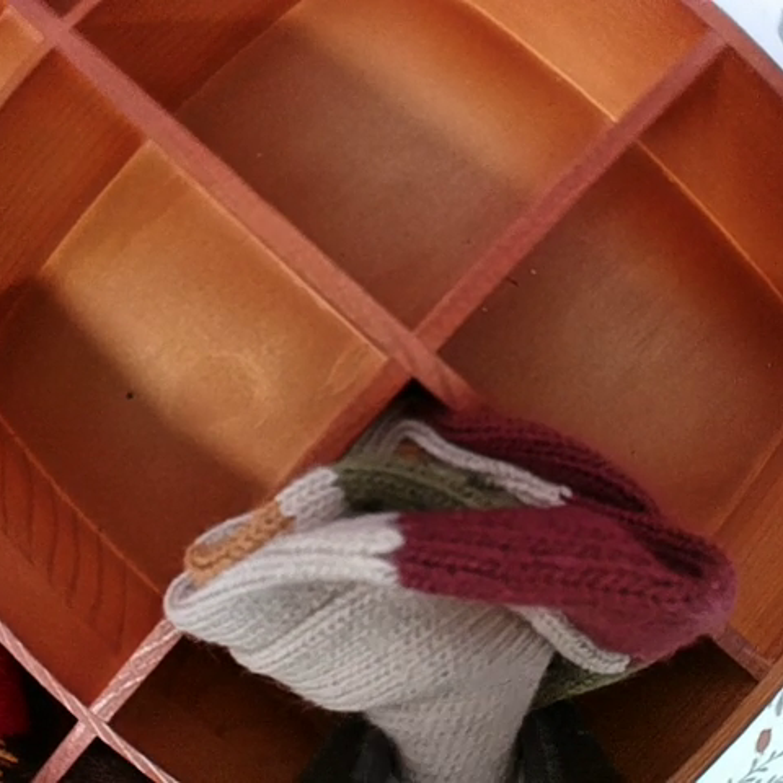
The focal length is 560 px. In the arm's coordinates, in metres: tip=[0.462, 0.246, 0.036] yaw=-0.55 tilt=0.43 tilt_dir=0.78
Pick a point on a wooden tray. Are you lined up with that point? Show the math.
Wooden tray: pixel (561, 196)
Going straight down, the gripper lands at: (457, 672)
Offset right in the picture: about 0.015 m
Offset up in the picture: about 0.079 m
Picture right, in the arm's axes = (cos(yaw), sin(yaw)) = (cos(-0.55), sin(-0.55)) = (0.853, -0.523)
Picture up, in the arm's axes = (-sin(yaw), cos(yaw)) = (0.523, 0.853)
Move = offset right * picture right + offset up * picture up = 0.015 * (0.853, -0.523) + 0.079 * (0.523, 0.853) = (0.054, 0.060) m
New position = tip + move = (0.462, 0.246) + (0.054, 0.060) = (0.516, 0.306) m
Distance to move = sqrt(0.054^2 + 0.060^2) = 0.081 m
Lined up (within 0.02 m)? 0.081 >= 0.02, so no
